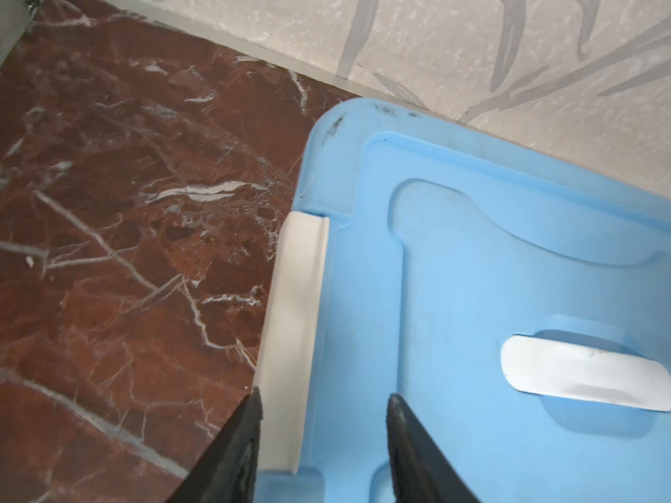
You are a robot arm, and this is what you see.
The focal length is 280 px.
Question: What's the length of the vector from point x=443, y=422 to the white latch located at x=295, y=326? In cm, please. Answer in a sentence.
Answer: They're about 7 cm apart.

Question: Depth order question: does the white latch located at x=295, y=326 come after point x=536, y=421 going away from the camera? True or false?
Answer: False.

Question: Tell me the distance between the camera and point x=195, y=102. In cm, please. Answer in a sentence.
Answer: It's about 32 cm away.

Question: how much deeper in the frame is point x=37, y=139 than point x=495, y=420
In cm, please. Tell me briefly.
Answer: Roughly 13 cm farther from the camera.

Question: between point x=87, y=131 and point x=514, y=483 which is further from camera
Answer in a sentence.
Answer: I'd go with point x=87, y=131.

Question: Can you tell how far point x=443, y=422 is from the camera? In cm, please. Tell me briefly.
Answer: Estimated at 12 cm.

